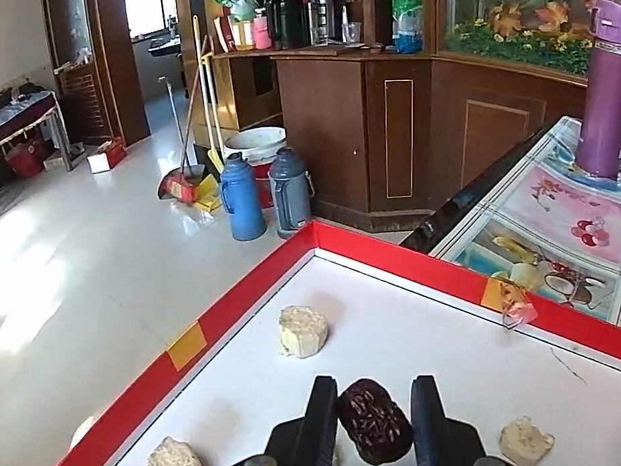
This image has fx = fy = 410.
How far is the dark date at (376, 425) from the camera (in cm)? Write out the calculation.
Actual size: about 2.7 cm
Edge pixels: (351, 384), (397, 460)
Size in pixels = sqrt((397 - 351)^2 + (460 - 384)^2) = 89 px
Depth = focal length * actual size / size in pixels = 410 * 2.7 / 89 = 12.4 cm
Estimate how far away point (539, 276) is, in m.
0.30
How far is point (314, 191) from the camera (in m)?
1.73
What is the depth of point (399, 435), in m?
0.11
